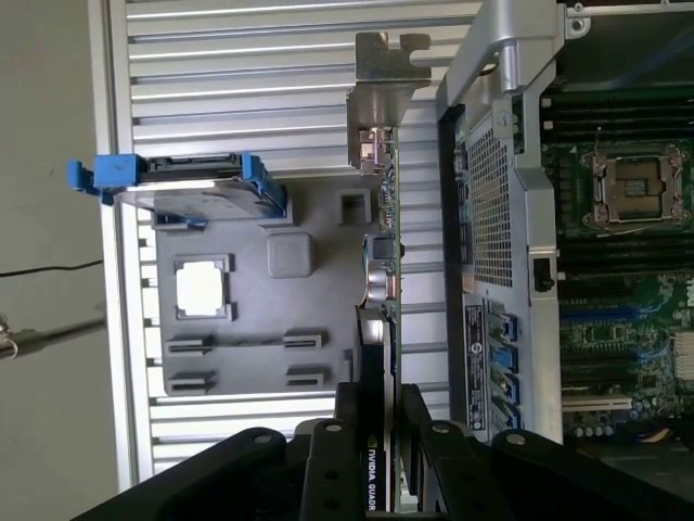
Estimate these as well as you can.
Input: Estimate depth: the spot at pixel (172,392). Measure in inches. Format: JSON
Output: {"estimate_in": 15.5}
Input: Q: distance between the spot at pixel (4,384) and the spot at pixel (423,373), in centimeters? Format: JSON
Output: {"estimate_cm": 143.1}
